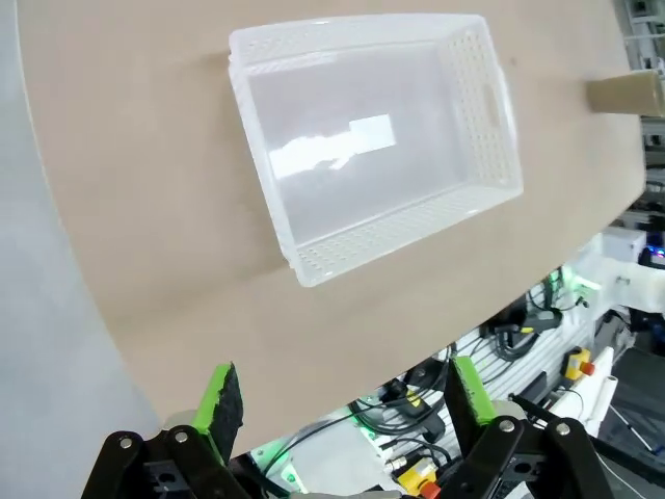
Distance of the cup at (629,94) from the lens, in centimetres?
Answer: 57.2cm.
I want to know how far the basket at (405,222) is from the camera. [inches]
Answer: 16.8in, roughly.
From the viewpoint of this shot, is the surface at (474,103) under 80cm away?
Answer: Yep
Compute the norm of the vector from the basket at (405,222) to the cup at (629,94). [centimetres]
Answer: That's roughly 67.1cm.
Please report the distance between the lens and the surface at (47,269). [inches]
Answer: Looks like 11.8in.
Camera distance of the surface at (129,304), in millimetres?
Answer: Roughly 345mm from the viewpoint.
